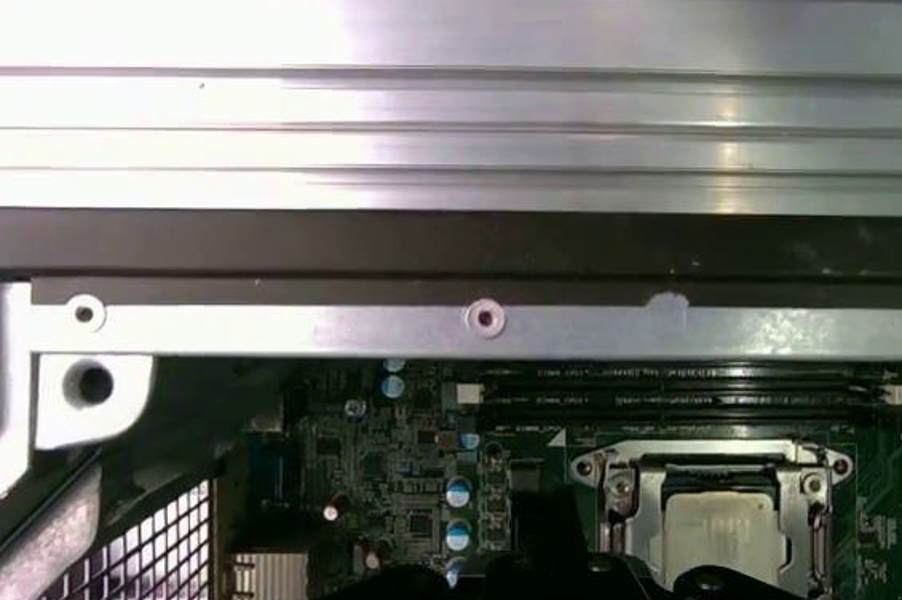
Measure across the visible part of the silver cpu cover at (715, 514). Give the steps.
True span ≈ 8.3 cm
Opposite edges: (597, 504), (829, 525)
Span in the image = sqrt((829 - 597)^2 + (525 - 504)^2) = 233 px
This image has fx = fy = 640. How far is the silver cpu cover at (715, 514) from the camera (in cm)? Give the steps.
Distance from the camera = focal length * true span / span in the image = 640 * 8.3 / 233 = 22.8 cm
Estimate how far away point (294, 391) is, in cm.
21.8
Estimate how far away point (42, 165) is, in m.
0.253
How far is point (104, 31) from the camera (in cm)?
25.1
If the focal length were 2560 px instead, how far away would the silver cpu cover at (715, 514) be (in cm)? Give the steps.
Distance from the camera = focal length * true span / span in the image = 2560 * 8.3 / 233 = 91.2 cm
